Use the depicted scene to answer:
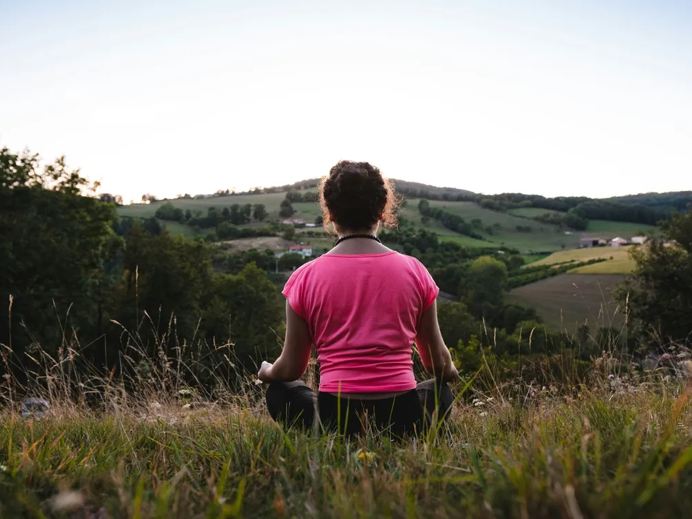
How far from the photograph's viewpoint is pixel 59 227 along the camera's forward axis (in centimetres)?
2181

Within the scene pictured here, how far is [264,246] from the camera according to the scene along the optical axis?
2893 inches

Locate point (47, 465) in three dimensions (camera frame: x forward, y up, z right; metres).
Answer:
(2.04, -0.73, -1.06)

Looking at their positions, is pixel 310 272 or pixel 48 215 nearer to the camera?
pixel 310 272

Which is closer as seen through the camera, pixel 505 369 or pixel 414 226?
pixel 505 369

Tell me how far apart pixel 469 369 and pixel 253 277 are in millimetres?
18390

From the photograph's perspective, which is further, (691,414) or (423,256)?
(423,256)

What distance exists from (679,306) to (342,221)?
27.6 meters

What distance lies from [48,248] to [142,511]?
21180 millimetres

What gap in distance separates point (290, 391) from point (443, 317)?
39.6m

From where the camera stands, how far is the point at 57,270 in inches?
813

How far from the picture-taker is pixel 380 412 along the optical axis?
2790mm

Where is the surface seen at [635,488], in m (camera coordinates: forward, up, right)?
(1.30, -0.52, 0.65)

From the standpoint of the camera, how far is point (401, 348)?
2.84 m

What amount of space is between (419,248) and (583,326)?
199 feet

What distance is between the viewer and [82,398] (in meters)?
4.29

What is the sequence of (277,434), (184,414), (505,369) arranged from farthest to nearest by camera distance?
(505,369), (184,414), (277,434)

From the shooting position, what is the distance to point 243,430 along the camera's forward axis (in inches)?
105

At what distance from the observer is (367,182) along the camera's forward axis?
117 inches

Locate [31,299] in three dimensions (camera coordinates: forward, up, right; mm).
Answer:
(19023, -1334, -10353)

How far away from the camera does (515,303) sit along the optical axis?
51.3 metres

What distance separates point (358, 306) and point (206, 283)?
3138 cm

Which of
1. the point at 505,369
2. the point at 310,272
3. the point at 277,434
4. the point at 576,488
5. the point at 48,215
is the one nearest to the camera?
the point at 576,488
